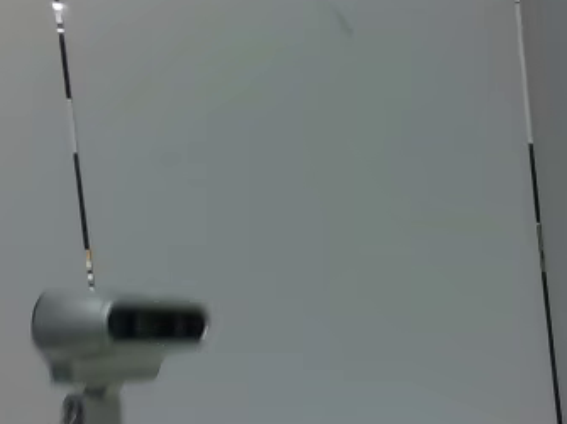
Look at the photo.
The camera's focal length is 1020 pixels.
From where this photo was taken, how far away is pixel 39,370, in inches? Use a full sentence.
The distance from the camera to pixel 39,370 is 32.6 in.
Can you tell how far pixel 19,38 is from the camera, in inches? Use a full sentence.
The distance between the lens and pixel 19,38 is 32.4 in.
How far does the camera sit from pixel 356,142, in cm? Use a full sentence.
The estimated depth of pixel 356,142 from the camera is 89.4 cm.
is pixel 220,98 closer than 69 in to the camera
yes
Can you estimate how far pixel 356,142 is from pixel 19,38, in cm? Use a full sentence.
Measured in 3D, the distance from pixel 19,38 to pixel 356,142 is 29.2 cm.
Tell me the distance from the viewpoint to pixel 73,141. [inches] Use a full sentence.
From the lens, pixel 73,141 is about 32.8 in away.
